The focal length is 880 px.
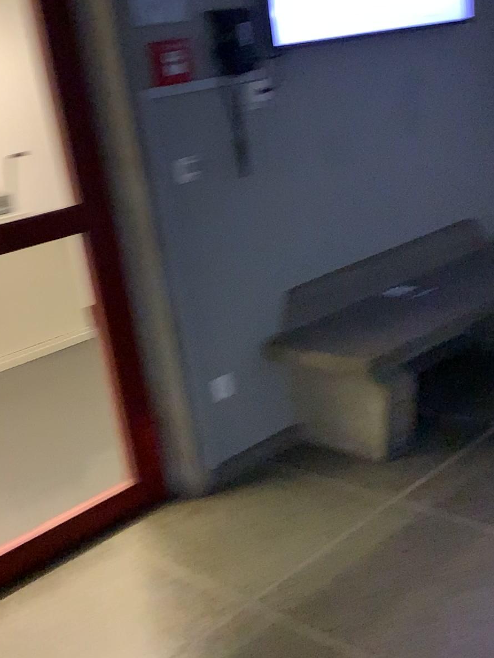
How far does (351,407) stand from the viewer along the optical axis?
3161mm

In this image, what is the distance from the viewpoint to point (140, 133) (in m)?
2.90

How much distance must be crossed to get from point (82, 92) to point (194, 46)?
428 mm

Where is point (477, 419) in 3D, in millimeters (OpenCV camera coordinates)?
(886, 350, 3406)

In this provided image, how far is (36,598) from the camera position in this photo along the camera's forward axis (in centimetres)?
266

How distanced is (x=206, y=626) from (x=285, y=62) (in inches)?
80.9

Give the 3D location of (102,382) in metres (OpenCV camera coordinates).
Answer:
(-0.49, 0.18, 3.01)

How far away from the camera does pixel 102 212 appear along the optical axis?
291cm

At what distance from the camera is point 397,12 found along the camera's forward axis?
3.58 meters

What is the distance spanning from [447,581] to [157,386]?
119 cm

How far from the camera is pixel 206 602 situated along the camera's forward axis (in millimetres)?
2513

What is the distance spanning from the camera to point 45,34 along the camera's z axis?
274 cm

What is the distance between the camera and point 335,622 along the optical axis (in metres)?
2.34

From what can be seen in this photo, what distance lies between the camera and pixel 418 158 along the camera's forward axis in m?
4.02

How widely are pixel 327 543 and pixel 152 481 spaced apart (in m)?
0.73

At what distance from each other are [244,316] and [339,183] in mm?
744

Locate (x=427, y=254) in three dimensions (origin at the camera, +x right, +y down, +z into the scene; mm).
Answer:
(804, -337, 3953)

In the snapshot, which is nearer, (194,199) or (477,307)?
(194,199)

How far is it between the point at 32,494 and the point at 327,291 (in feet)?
4.64
